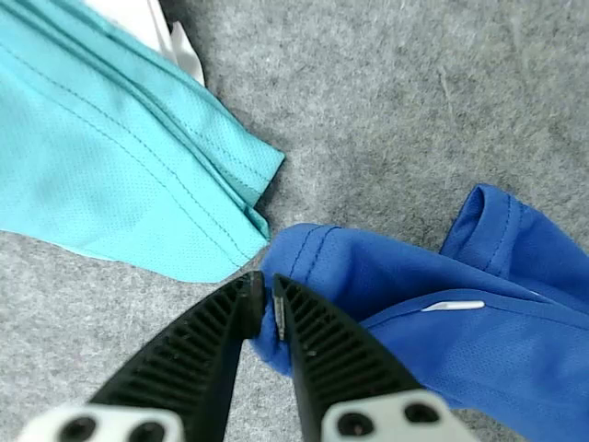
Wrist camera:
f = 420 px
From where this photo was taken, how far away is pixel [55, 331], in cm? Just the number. 20.6
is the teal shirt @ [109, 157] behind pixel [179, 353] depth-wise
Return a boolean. True
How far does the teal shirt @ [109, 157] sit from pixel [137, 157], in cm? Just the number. 1.0
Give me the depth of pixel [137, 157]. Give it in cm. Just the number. 15.7
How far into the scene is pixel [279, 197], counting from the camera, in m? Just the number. 0.183
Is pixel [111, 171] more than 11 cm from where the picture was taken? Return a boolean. True
